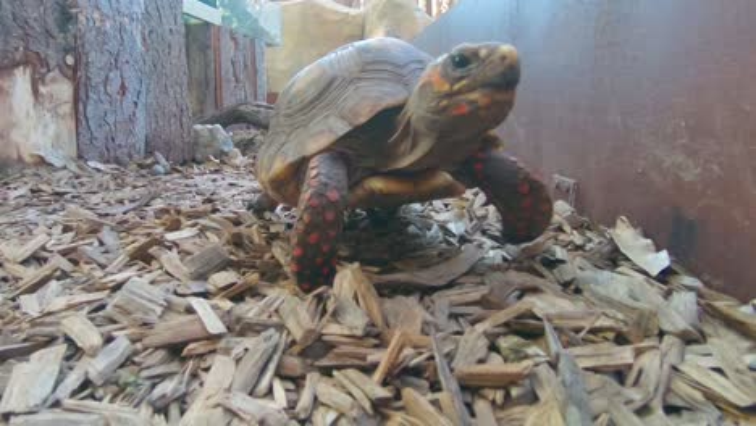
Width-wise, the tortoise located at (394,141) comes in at 16.8 centimetres.
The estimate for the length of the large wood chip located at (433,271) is 11.3 centimetres.
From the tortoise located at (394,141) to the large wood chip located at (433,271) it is 13.7 centimetres.
